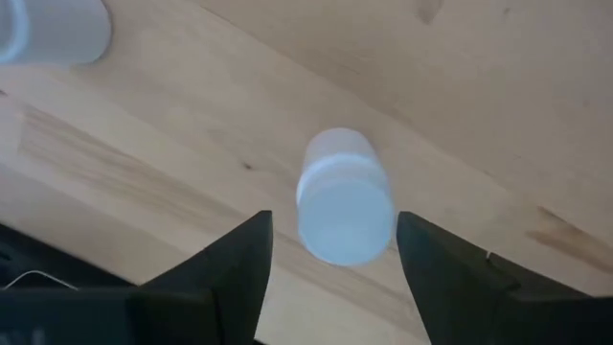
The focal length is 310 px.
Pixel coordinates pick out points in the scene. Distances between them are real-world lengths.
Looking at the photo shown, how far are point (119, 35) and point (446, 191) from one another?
0.190m

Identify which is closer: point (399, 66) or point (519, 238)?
point (399, 66)

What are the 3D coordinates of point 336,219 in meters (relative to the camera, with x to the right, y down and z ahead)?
(0.010, 0.016, 0.104)

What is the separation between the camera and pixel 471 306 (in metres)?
0.065

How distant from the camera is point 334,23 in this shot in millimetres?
147

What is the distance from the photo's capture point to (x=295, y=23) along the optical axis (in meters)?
0.148

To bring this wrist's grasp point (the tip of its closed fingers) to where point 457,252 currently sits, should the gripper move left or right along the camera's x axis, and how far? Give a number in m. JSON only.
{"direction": "right", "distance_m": 0.024}

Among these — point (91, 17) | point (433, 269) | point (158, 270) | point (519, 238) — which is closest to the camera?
point (433, 269)

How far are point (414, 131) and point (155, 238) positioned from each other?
165 mm

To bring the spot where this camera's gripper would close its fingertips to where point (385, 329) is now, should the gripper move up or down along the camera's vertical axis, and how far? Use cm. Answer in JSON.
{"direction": "down", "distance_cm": 8.5}

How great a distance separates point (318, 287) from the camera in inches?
7.73

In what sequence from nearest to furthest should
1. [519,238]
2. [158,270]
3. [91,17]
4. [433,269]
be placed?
[433,269]
[91,17]
[519,238]
[158,270]

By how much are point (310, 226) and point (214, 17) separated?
0.372ft

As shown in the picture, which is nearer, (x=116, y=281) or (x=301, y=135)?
(x=301, y=135)

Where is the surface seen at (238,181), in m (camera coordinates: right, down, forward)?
(-0.039, 0.005, 0.177)

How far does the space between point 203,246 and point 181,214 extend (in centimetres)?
2.5

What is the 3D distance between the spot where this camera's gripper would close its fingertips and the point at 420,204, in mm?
85

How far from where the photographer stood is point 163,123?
0.168 m

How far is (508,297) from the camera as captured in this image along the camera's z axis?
0.054 metres

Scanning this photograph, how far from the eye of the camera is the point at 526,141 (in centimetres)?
16.0

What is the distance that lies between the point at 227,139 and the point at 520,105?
0.152 meters

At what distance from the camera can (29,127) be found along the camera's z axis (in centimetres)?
17.5

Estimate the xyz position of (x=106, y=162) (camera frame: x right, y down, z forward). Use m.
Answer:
(-0.115, -0.006, 0.178)

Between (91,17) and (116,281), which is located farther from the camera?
(116,281)

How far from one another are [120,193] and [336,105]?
137mm

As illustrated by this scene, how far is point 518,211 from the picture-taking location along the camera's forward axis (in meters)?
0.173

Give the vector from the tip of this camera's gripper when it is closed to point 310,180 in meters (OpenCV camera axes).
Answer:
(-0.009, -0.016, 0.002)
